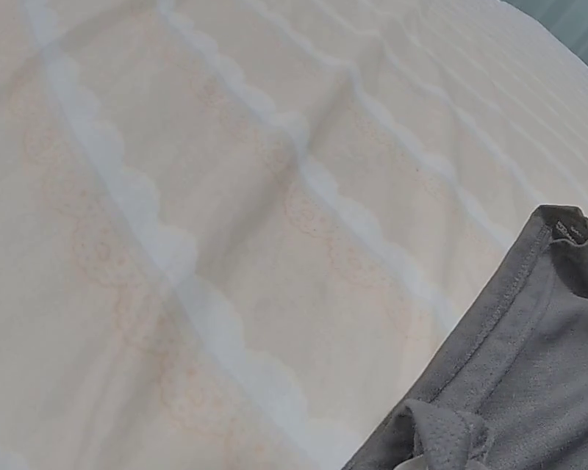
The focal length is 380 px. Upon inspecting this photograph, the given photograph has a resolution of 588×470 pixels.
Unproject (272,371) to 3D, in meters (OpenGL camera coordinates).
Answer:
(-0.008, -0.042, -0.118)

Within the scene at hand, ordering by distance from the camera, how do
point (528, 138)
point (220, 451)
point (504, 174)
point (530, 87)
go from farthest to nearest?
point (530, 87)
point (528, 138)
point (504, 174)
point (220, 451)

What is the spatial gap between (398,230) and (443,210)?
36mm

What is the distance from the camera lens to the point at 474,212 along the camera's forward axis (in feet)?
0.65

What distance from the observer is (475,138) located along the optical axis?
253 mm

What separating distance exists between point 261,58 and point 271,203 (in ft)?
0.37

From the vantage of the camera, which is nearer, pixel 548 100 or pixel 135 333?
pixel 135 333

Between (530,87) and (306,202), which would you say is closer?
(306,202)

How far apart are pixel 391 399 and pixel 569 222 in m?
0.16

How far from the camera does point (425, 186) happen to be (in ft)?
0.65

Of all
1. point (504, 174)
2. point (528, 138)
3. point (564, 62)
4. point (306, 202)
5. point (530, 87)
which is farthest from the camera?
point (564, 62)

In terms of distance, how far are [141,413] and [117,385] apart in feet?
0.03

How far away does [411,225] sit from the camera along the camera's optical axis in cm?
17.5

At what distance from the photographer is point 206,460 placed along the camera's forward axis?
0.320ft

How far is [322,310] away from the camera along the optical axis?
0.445 feet

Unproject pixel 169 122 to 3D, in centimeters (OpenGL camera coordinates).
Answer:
(-5.4, 4.7, -16.8)

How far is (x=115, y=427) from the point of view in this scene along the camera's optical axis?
0.319 feet

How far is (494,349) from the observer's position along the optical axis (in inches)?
5.42

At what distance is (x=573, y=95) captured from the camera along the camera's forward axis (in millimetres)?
508

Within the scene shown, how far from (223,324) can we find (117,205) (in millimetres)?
56

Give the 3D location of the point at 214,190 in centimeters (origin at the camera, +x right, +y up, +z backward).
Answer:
(-3.0, 1.7, -15.2)

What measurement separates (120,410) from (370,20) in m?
0.36

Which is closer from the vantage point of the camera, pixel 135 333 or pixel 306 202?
pixel 135 333
